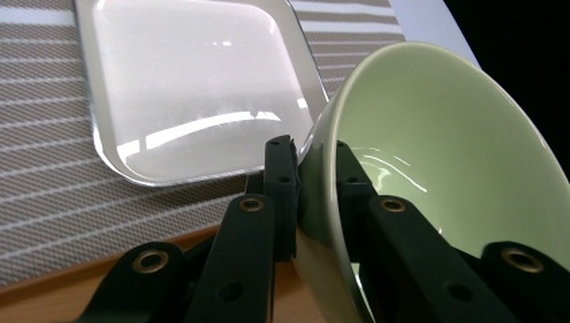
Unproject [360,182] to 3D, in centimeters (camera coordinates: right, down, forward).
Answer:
(2.0, 0.5, 7.6)

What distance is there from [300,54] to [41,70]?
16.6cm

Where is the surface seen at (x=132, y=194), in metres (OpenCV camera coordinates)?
(-0.083, 0.018, 0.158)

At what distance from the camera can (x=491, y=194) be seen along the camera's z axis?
13.2cm

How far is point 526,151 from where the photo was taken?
0.12m

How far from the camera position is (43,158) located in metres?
0.15

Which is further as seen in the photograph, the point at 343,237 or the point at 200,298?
the point at 343,237

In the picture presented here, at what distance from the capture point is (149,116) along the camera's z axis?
174mm

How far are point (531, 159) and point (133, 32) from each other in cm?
22.5

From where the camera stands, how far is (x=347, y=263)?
0.222 ft

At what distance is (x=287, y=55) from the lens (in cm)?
23.8

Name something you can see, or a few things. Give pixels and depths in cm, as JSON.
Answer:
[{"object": "white square plate", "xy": [187, 74], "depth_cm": 19.4}]

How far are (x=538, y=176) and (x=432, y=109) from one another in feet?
0.16

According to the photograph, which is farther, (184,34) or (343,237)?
(184,34)

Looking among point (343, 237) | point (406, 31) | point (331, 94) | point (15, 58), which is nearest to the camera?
point (343, 237)

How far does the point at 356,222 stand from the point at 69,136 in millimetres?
158

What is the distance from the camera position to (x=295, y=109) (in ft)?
0.73

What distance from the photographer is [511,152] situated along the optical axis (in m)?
0.12
